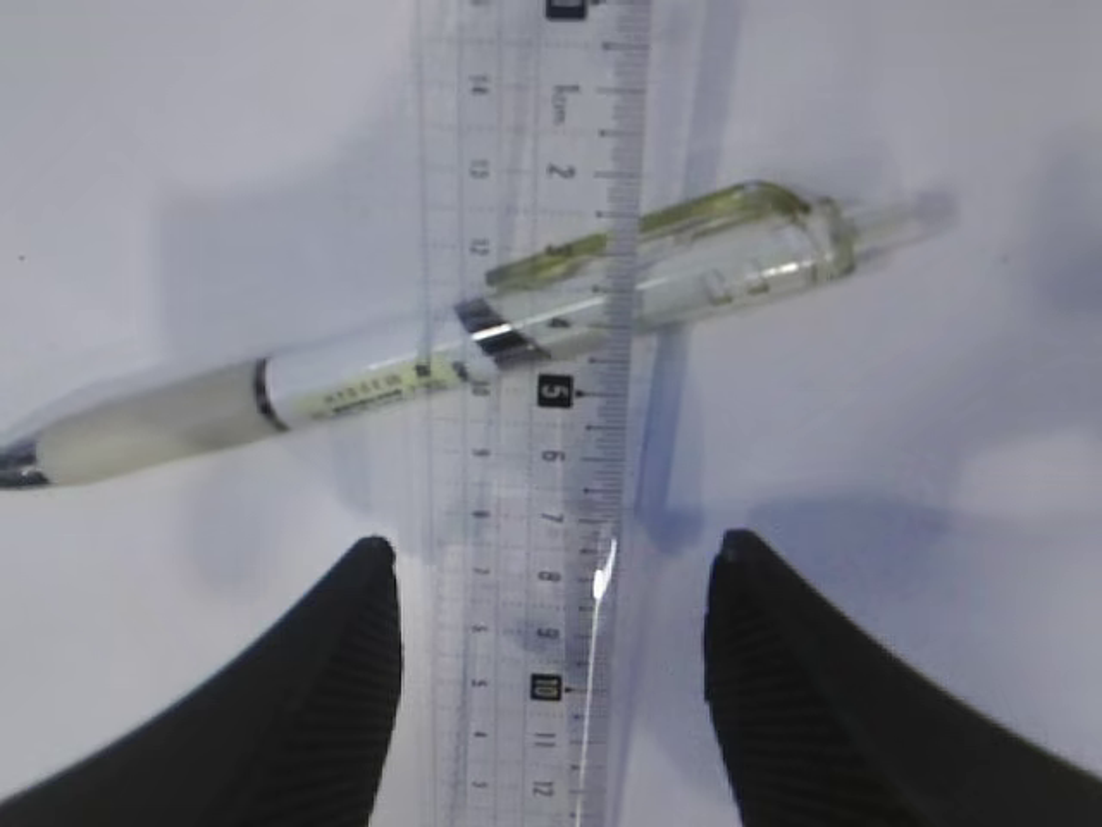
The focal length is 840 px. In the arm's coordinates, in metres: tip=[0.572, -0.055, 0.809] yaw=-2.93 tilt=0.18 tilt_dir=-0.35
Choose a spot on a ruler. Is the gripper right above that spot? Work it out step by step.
Ruler: at (529, 87)
Where the gripper would land: (553, 531)
Offset right in the image ≈ -0.003 m
Offset up in the image ≈ 0.063 m
Image right, in the arm's axes = (cos(yaw), sin(yaw)) = (cos(-2.93), sin(-2.93)) = (-0.978, -0.210)
Image up, in the arm's axes = (-sin(yaw), cos(yaw)) = (0.210, -0.978)
Move = offset right × image right + offset up × image up = -0.003 × (-0.978, -0.210) + 0.063 × (0.210, -0.978) = (0.016, -0.061) m
New position = tip + move = (0.572, -0.055) + (0.016, -0.061) = (0.588, -0.116) m
Length of the move = √(0.016² + (-0.061)²) = 0.063 m
Lined up (within 0.02 m)? 0.063 ≥ 0.02, so no
